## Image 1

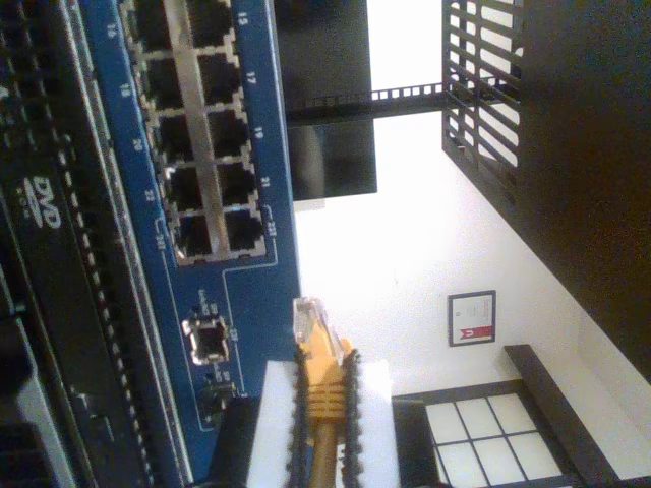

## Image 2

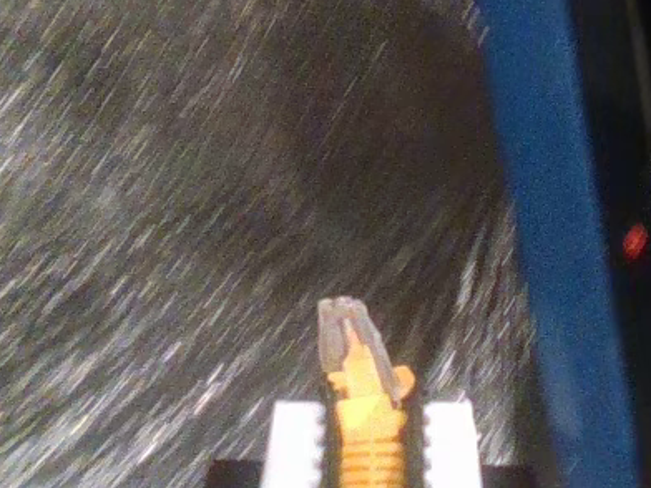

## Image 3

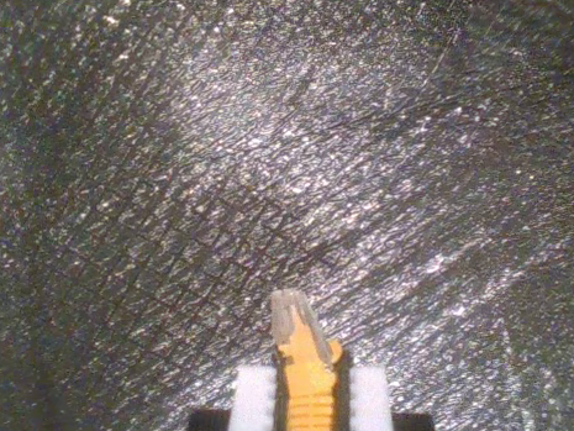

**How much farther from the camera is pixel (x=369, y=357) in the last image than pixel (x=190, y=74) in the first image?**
14.7 centimetres

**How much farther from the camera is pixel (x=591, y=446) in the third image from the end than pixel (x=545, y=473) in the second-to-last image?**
335.6 centimetres

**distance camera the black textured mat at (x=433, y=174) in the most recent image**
29.9 centimetres

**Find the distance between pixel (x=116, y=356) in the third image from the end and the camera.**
17.3 centimetres

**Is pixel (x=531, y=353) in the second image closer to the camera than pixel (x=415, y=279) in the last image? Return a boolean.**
false

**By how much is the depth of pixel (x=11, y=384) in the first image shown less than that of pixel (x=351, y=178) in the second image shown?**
21.7 centimetres

